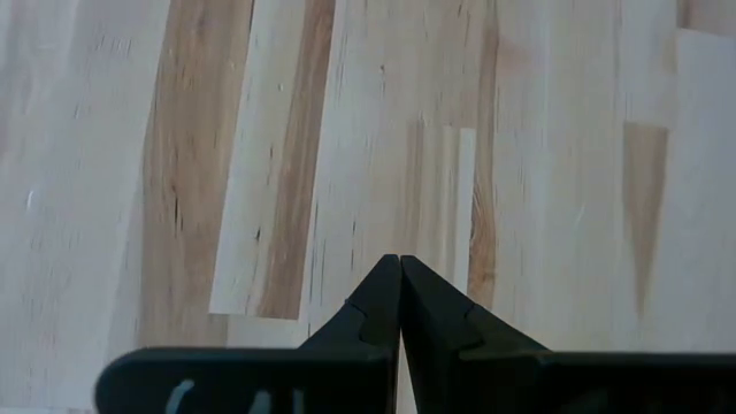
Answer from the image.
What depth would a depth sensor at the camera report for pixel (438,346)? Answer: ~6.9 centimetres.
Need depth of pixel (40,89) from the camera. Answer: ~18.4 centimetres.
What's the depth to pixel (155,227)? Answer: ~18.3 centimetres.
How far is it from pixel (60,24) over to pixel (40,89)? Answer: ~3.5 centimetres.
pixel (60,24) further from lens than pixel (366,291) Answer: Yes.
